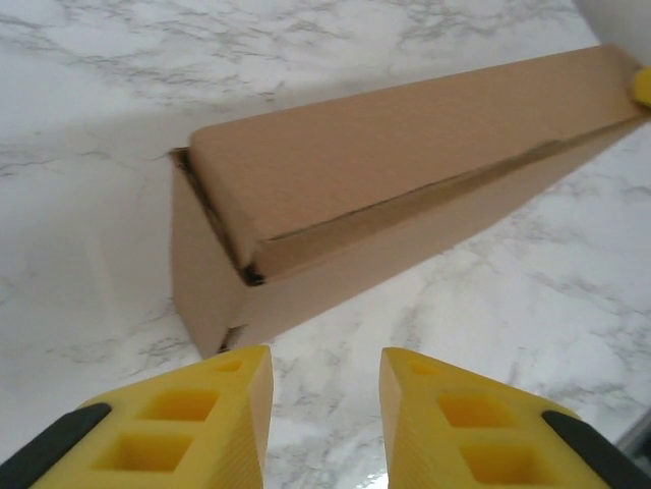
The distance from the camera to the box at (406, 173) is 14 cm.
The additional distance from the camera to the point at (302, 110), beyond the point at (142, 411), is 7 cm.
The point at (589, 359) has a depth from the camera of 36 cm.
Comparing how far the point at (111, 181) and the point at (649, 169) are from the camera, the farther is the point at (649, 169).
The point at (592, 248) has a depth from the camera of 42 cm.
